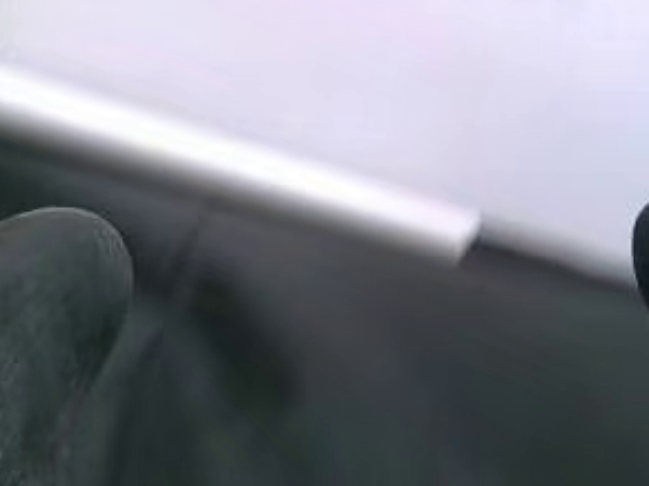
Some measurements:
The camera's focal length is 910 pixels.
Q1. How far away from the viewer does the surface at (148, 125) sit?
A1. Somewhere near 530 mm.

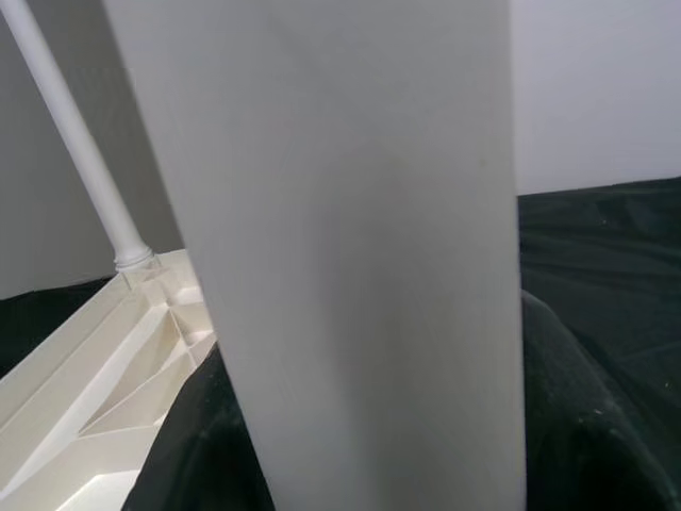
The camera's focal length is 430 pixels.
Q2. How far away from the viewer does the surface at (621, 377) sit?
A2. Somewhere near 245 mm.

